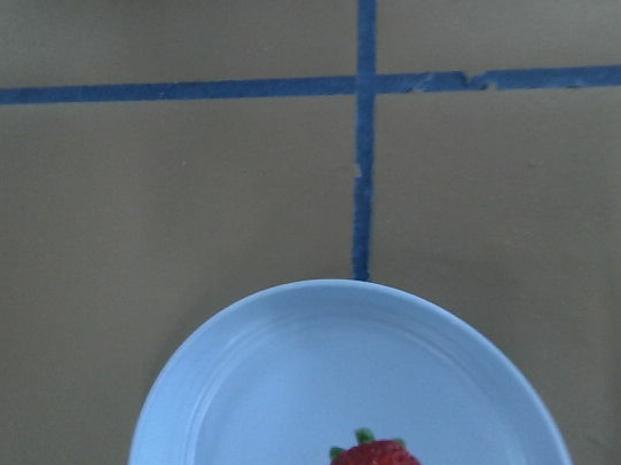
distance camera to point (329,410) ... 26.1 centimeters
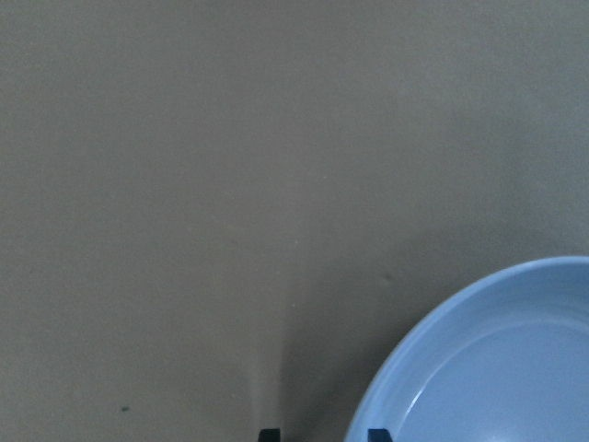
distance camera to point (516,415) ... 17.4 centimeters
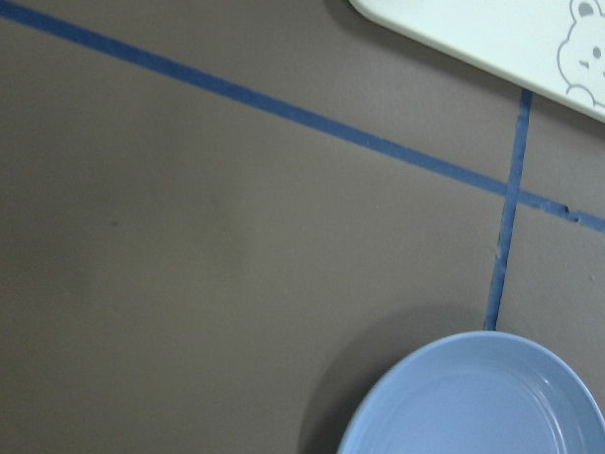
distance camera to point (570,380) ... 30.0 centimeters
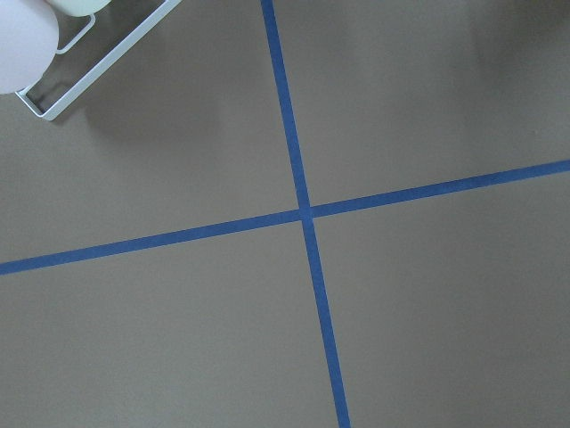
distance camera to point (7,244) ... 35.8 centimeters
